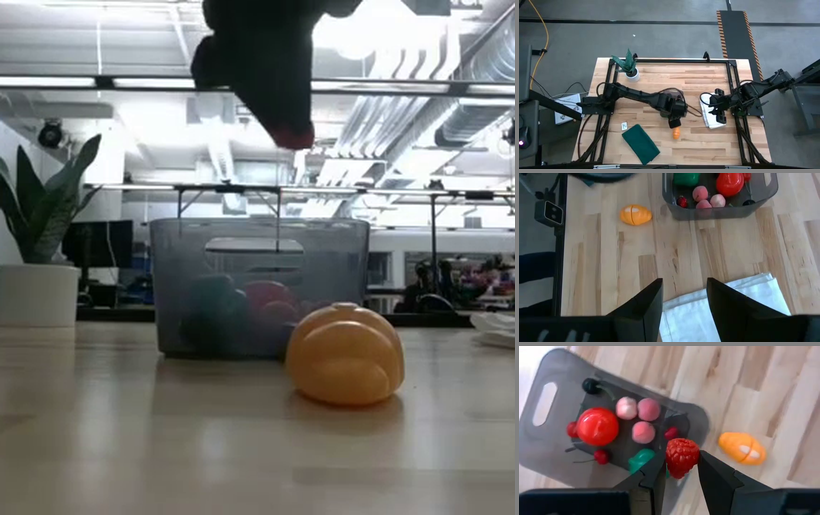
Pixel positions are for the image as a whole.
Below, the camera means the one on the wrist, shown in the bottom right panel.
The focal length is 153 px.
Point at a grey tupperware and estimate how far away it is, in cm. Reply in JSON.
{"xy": [562, 454], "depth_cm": 25.2}
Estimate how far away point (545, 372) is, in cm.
24.6
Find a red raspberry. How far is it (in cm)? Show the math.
Pixel: (682, 456)
Endpoints: (682, 438), (682, 477)
Size in pixels = 477 - 438 = 39 px
True size ≈ 2.7 cm
Distance = focal length × true size / size in pixels = 153 × 2.7 / 39 = 10.6 cm
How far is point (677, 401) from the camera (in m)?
0.243
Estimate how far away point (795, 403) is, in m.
0.239
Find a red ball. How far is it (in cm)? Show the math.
Pixel: (597, 426)
Endpoints: (577, 426), (618, 426)
Size in pixels = 618 - 577 = 41 px
True size ≈ 5.5 cm
Distance = focal length × true size / size in pixels = 153 × 5.5 / 41 = 20.5 cm
